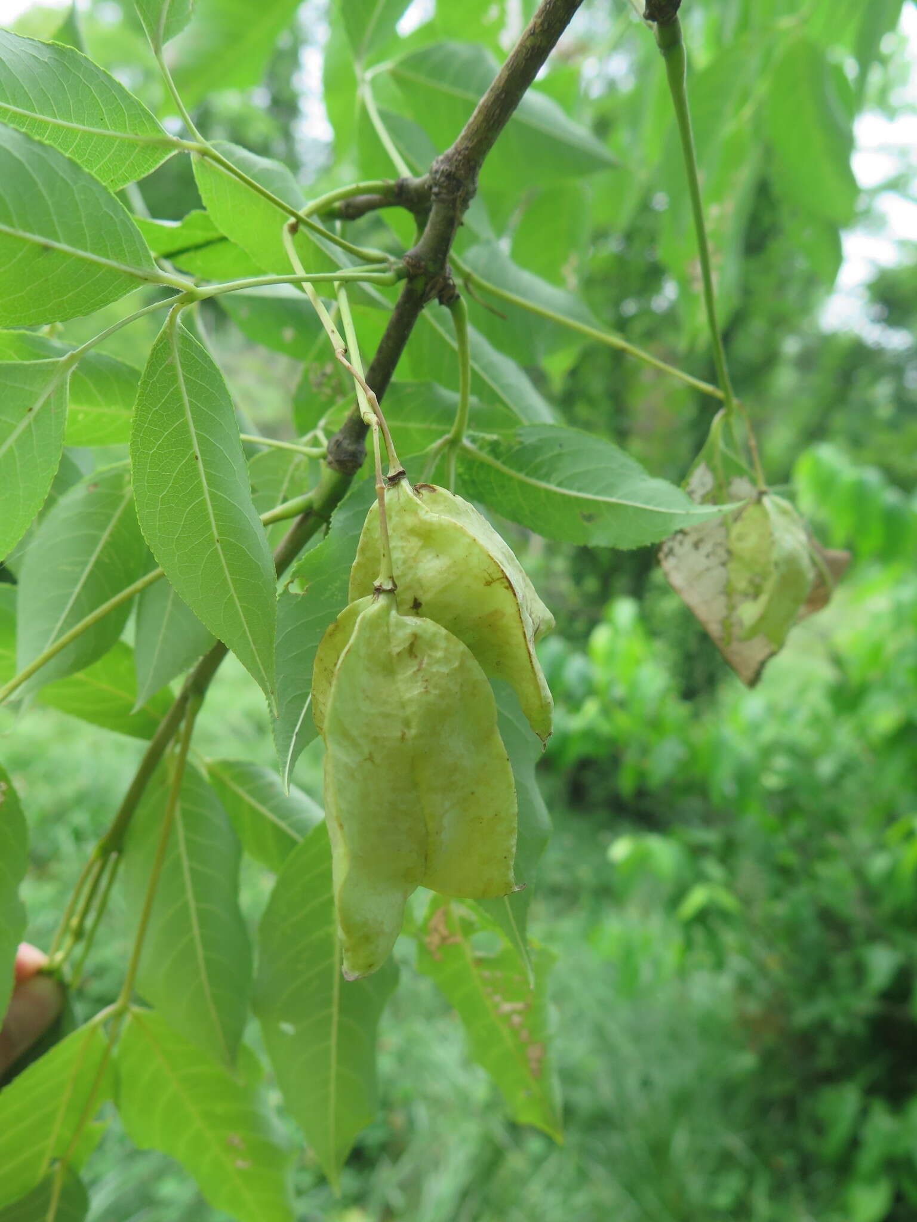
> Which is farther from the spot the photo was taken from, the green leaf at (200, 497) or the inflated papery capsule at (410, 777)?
green leaf
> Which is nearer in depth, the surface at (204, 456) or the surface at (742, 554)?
surface at (204, 456)
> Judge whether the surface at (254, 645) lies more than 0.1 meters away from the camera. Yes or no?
yes
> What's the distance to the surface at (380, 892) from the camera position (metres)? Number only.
0.15
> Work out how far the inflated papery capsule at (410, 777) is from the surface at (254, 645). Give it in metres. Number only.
0.04
